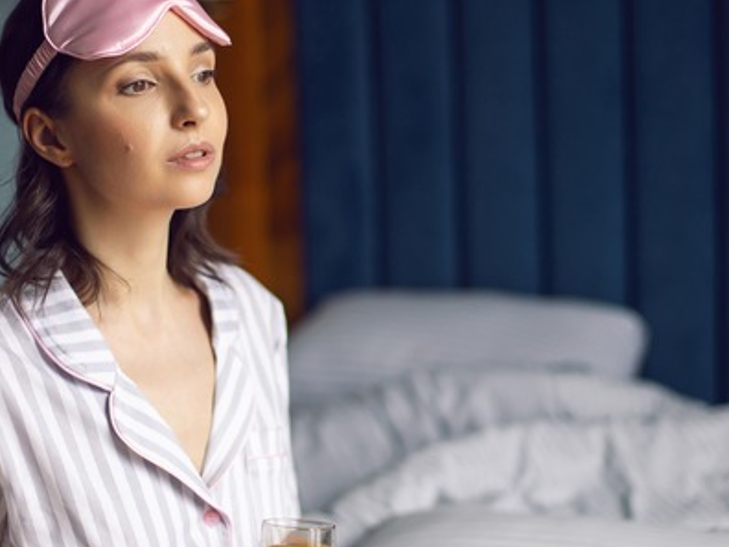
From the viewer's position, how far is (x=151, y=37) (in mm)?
1240

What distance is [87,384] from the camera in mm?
1219

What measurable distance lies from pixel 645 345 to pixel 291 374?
2.42ft

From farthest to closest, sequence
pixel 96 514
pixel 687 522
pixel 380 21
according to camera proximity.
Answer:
pixel 380 21
pixel 687 522
pixel 96 514

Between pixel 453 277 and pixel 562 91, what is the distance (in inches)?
18.3

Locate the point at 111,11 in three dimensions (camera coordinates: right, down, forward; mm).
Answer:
(-222, -229, 1220)

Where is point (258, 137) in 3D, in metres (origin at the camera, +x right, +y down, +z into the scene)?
(-0.24, -0.31, 3.12)

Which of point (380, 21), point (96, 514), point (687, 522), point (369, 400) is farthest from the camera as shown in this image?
point (380, 21)

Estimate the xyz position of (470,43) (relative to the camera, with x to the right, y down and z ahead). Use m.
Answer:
(0.22, -0.49, 2.96)

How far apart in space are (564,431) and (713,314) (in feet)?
2.36

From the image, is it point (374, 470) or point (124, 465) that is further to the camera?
point (374, 470)

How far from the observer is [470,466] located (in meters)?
2.14

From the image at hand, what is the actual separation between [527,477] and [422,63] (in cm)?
116

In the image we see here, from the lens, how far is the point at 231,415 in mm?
1323

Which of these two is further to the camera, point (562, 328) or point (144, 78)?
point (562, 328)

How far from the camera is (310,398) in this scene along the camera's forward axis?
2778 mm

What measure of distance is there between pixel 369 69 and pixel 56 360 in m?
1.96

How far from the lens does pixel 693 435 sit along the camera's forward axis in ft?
7.38

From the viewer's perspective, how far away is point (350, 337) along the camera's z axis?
2.82m

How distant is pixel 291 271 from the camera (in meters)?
3.20

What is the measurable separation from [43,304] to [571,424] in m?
1.22

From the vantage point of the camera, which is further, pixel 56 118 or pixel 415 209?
pixel 415 209

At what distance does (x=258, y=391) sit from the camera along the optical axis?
1.40 metres
